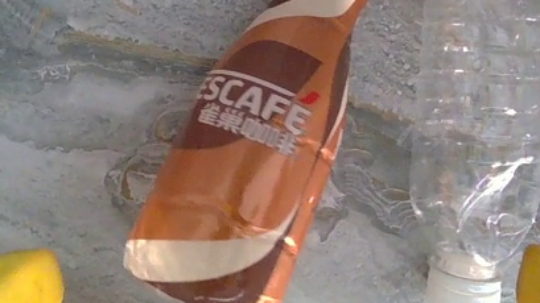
Q1. Estimate how much forward motion is left before the fingertips come level with the brown plastic coffee bottle @ (225, 219). Tell me briefly.
A1. Looks like 6.0cm.

Q2. Is the brown plastic coffee bottle @ (225, 219) left or right of the robot hand? Tell me briefly.
A2. Hmm, left.

